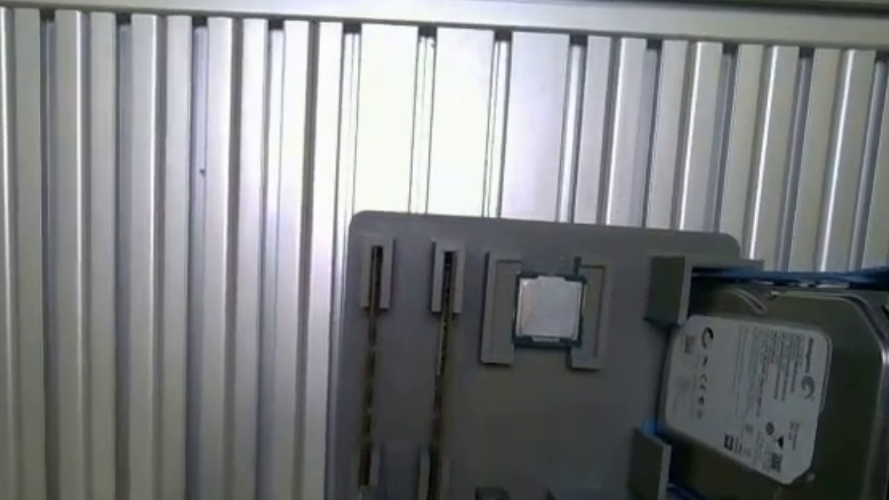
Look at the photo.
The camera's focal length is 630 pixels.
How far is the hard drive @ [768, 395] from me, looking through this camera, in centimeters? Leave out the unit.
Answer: 24.4
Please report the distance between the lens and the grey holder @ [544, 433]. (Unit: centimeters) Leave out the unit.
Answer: 34.0
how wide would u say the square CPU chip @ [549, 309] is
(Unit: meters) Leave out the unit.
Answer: 0.032
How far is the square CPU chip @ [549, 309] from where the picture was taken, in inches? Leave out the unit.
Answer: 12.6
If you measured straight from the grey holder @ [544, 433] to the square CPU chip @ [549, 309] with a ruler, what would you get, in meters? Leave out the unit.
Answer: 0.069
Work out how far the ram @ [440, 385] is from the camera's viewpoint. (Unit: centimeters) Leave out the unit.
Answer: 33.4
